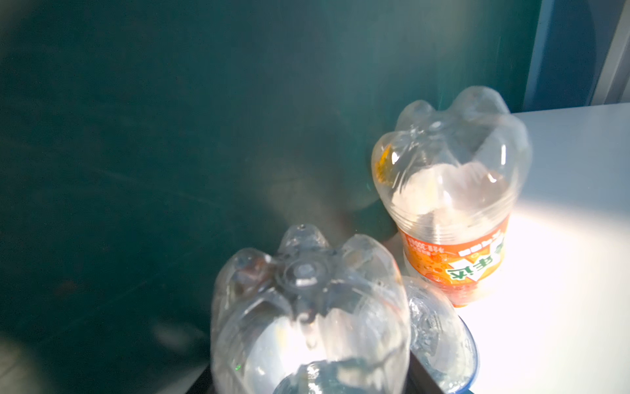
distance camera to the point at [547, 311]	14.0 cm.
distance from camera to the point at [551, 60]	25.6 cm.
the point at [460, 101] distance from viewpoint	9.0 cm.
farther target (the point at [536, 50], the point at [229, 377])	The point at [536, 50].
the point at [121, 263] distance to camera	6.0 cm.
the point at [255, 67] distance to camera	6.9 cm.
